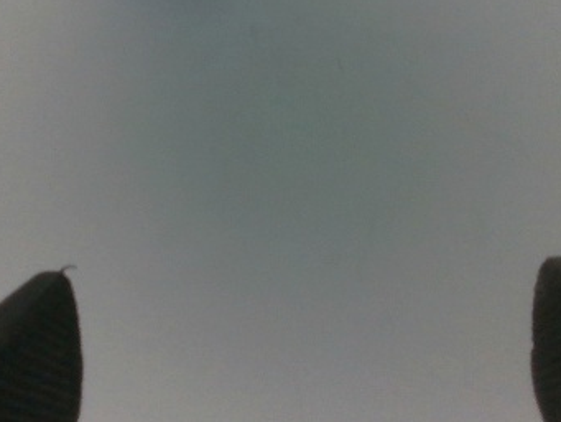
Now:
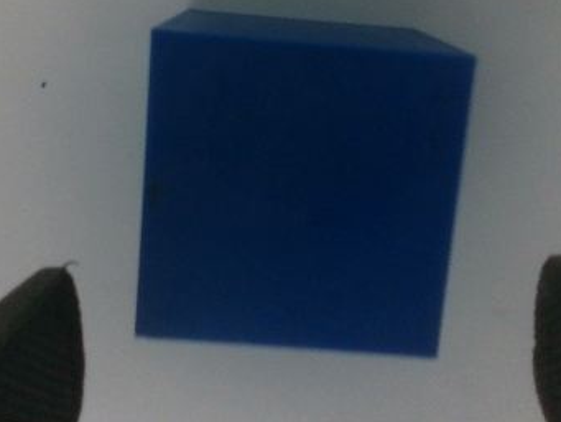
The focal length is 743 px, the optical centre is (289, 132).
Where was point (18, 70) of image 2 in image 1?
out of view
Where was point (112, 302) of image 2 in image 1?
[93, 36]
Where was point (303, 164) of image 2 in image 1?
out of view
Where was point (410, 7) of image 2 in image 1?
out of view
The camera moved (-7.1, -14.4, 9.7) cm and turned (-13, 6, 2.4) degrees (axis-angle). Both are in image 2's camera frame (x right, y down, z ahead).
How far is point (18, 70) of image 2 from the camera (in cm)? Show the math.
Same point in image 1: out of view, so can't triangulate
Depth ≈ 16.7 cm
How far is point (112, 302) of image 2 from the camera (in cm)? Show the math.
Same point in image 1: (93, 36)
Lens distortion: small
With the camera's turn undone = (93, 36) rotated by (13, -6, -2.4) degrees = (-15, -140)
Shift in y = -140 - 302 = -442 px
Pixels from centre = -140 - 132 = -272 px
Depth = (focal length · move down - pixels from centre · move ahead) / shift = (743 · (-14.4) - (-272) · 9.7) / (-442) = (-10699.2 - (-2638.4)) / (-442) = -8060.8 / (-442) = 18.2 cm
